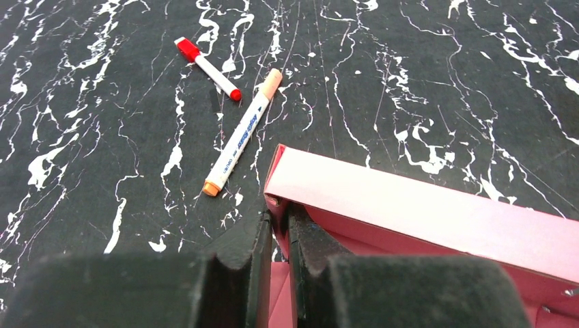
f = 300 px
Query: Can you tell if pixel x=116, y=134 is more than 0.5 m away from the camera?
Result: no
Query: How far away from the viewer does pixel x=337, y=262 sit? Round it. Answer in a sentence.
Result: That's 0.03 m.
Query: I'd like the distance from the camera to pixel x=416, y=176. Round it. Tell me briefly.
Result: Depth: 0.19 m.
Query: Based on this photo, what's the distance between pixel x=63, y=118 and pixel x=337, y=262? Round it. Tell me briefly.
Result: Somewhere around 0.34 m.
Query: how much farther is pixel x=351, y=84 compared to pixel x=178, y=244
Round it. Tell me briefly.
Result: Roughly 0.05 m farther from the camera.
